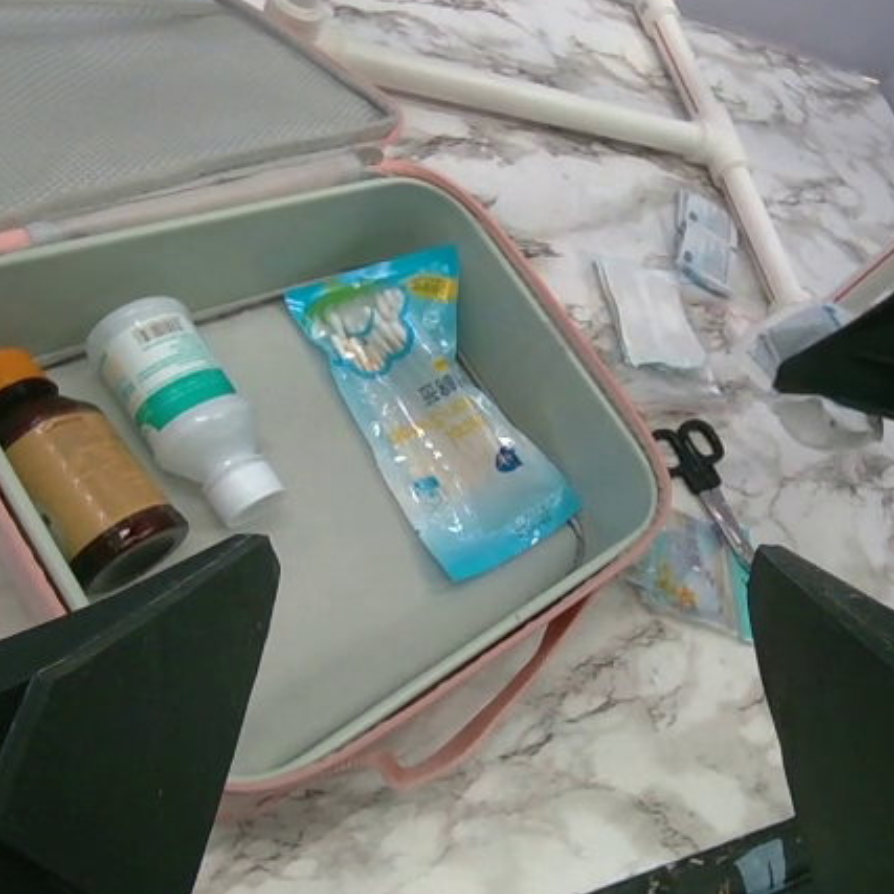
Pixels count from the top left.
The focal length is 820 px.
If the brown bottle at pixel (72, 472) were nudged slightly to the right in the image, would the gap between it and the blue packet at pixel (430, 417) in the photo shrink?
Yes.
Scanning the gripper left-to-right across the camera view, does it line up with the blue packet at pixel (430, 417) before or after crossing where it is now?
Before.
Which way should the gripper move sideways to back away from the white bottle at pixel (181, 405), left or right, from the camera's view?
Right.
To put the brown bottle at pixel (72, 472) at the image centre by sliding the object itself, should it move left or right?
Right.
